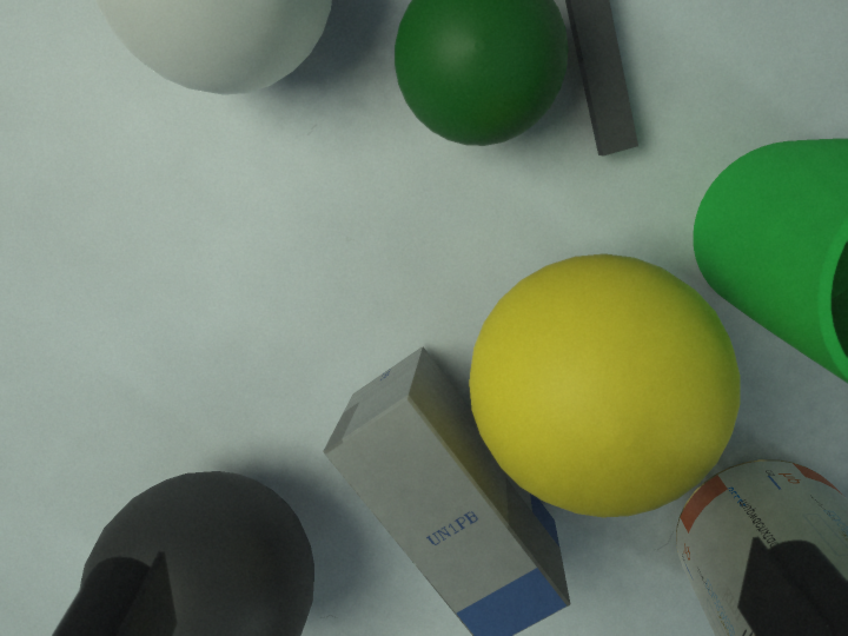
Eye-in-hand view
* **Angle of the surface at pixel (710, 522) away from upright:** 0 degrees
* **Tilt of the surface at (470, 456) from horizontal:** 90 degrees
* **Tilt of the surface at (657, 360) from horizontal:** 34 degrees
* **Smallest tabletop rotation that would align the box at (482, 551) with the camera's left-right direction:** 53 degrees
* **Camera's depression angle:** 74 degrees
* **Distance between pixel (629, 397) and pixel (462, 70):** 3 inches
